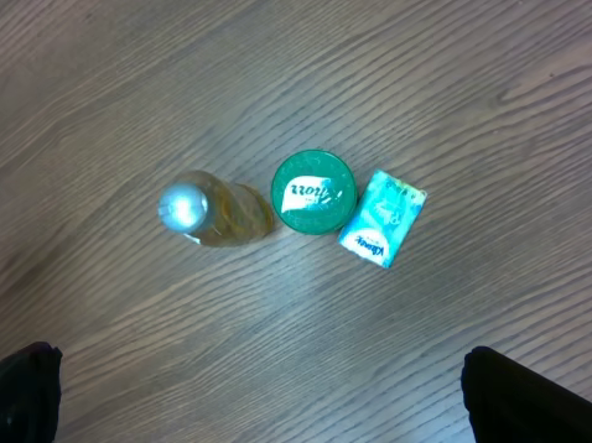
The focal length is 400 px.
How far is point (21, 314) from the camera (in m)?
0.445
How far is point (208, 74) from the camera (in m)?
0.409
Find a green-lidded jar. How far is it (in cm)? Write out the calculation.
Position in the image: (315, 189)
Opposite edges: (271, 192), (356, 192)
Size in the image = 356 - 271 = 85 px
Real size ≈ 6.3 cm
Distance from the camera = focal length * real size / size in the image = 400 * 6.3 / 85 = 29.6 cm
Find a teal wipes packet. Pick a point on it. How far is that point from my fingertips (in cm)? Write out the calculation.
Where the fingertips would meet: at (270, 366), depth ≈ 9.5 cm
Teal wipes packet: at (375, 230), depth ≈ 35.1 cm
Forward = object depth - fingertip depth = 35.1 - 9.5 = 25.6 cm
Right of the fingertips ≈ 9.1 cm
Down from the fingertips ≈ -2.4 cm
Distance = sqrt(forward^2 + right^2 + down^2) = sqrt(25.6^2 + 9.1^2 + (-2.4)^2) = 27.3 cm
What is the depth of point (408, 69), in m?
0.374
